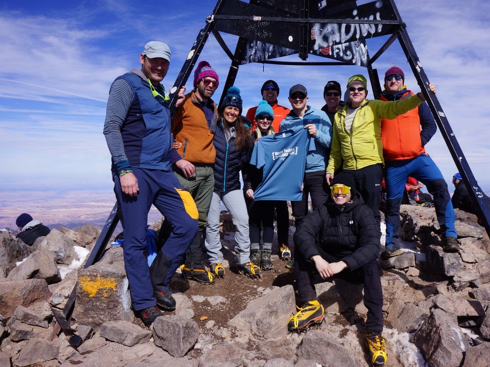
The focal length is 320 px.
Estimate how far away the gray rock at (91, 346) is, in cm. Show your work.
Edges: (77, 350), (104, 338)
Physical span ≈ 30.5 cm
Apparent span = √((104 - 77)² + (350 - 338)²) = 30 px
Distance from the camera = focal length · physical span / apparent span = 320 · 30.5 / 30 = 325.3 cm
